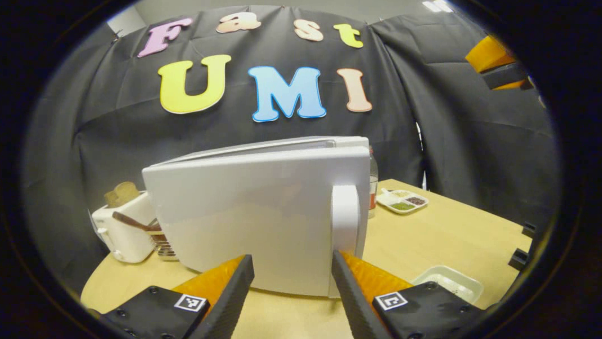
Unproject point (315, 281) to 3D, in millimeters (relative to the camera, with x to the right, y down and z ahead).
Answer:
(24, 176, 204)

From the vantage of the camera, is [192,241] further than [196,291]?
Yes

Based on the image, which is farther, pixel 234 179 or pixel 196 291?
pixel 234 179

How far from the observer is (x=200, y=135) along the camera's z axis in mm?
641

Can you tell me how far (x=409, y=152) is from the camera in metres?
1.020

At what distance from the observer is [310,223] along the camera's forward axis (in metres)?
0.178

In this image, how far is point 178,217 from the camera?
22.3 cm

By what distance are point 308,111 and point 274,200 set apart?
2.387ft

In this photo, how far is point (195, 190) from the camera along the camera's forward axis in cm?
19.8

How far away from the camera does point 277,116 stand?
76.9 cm

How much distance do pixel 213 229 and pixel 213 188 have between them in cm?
7.2

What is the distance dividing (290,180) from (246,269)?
100 millimetres

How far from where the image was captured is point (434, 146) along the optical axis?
0.881 metres

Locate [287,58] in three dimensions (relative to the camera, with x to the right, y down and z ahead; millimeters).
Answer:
(-61, -652, 770)

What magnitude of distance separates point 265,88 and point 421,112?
0.947m

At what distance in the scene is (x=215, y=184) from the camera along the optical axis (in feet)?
0.618

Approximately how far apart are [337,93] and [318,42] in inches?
16.93

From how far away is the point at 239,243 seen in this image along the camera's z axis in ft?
0.682

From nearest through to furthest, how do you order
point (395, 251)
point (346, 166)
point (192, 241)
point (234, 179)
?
1. point (346, 166)
2. point (234, 179)
3. point (192, 241)
4. point (395, 251)

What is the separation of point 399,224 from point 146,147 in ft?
3.195

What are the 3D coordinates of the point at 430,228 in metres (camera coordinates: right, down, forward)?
(0.377, 0.185, 0.395)

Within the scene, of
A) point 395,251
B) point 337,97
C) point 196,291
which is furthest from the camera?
point 337,97
